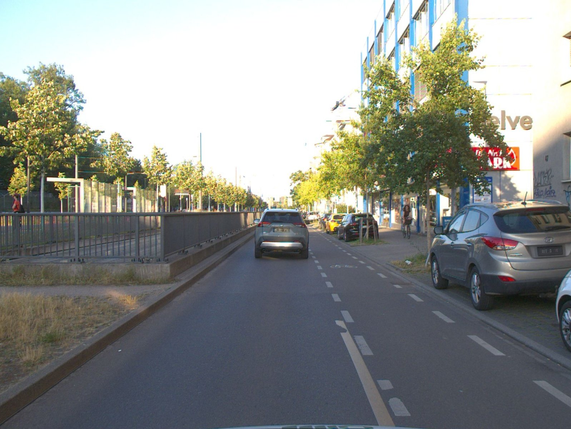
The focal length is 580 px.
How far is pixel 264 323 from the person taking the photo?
8.26m

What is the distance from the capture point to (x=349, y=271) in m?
15.7

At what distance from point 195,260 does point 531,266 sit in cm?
905

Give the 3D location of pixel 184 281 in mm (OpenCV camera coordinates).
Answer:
(-2141, 1348, 12250)

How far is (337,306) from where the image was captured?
985cm

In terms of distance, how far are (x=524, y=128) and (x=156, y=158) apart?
85.7 ft

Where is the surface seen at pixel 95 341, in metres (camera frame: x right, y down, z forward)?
(-2.10, 1.34, 6.43)

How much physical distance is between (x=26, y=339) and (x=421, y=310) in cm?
597

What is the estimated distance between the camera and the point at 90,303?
955 centimetres

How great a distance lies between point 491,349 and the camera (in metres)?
6.71

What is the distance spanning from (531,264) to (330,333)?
128 inches

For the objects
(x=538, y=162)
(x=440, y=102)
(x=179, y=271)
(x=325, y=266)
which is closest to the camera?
(x=179, y=271)

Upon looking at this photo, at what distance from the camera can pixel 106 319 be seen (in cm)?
821

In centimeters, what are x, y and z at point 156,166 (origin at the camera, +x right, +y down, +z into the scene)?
(-940, -334, 4226)

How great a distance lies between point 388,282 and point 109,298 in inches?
252

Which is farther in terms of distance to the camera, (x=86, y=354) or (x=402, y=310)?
(x=402, y=310)

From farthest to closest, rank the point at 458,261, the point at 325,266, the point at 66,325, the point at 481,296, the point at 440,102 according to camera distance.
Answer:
1. the point at 325,266
2. the point at 440,102
3. the point at 458,261
4. the point at 481,296
5. the point at 66,325

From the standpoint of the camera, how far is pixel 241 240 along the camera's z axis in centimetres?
2914

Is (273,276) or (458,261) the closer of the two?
(458,261)

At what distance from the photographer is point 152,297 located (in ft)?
33.2

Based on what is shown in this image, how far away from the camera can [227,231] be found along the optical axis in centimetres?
2505

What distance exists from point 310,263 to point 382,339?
1068 centimetres

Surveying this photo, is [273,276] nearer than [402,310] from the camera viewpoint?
No
